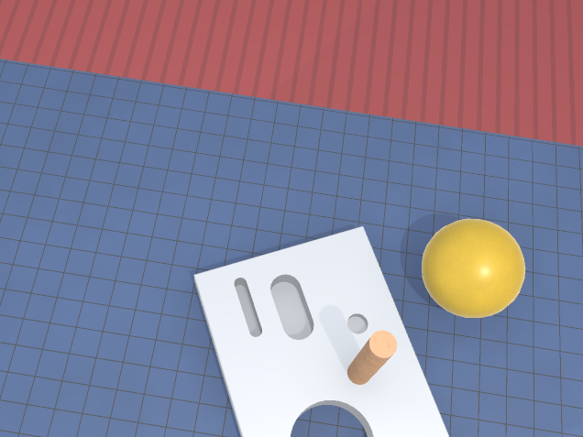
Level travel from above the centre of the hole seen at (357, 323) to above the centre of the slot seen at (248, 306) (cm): 6.3
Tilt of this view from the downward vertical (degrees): 24
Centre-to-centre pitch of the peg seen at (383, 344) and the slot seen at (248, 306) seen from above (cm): 7.2
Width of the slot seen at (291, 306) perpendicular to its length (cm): 1.8
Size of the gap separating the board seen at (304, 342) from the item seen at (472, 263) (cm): 2.0
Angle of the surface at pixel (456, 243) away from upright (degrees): 54
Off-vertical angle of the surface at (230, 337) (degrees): 90
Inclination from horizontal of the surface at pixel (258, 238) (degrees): 0
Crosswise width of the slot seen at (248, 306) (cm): 0.7
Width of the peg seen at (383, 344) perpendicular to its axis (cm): 1.3
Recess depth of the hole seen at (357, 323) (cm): 0.6
